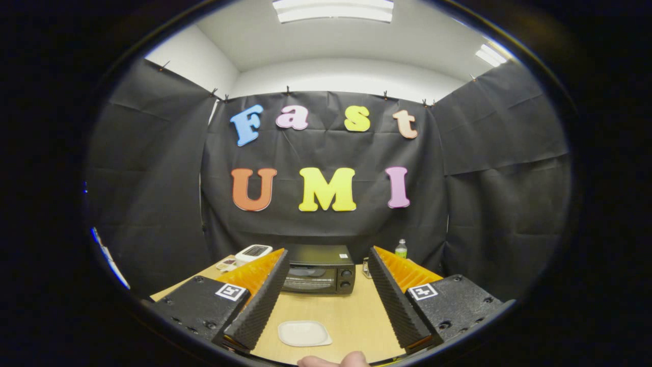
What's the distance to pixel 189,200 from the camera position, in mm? approx. 800 mm
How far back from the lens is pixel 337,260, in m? approx. 0.558 m
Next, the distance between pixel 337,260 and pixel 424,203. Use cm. approx. 81.7 cm
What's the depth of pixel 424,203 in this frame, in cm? approx. 103.9 cm
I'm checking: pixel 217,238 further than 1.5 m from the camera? no
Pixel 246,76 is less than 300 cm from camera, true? yes
